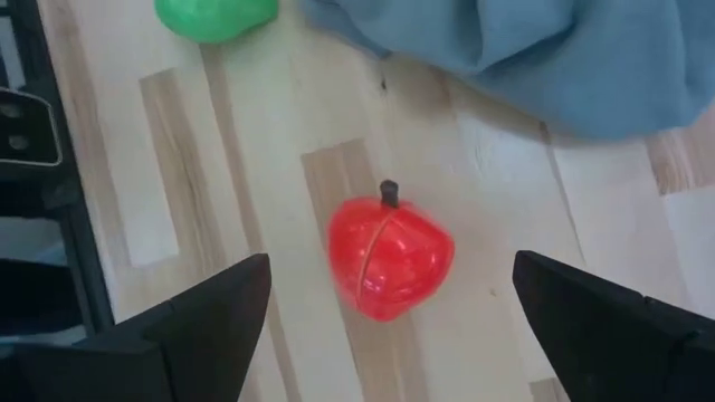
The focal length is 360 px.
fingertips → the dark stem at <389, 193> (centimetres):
5.6
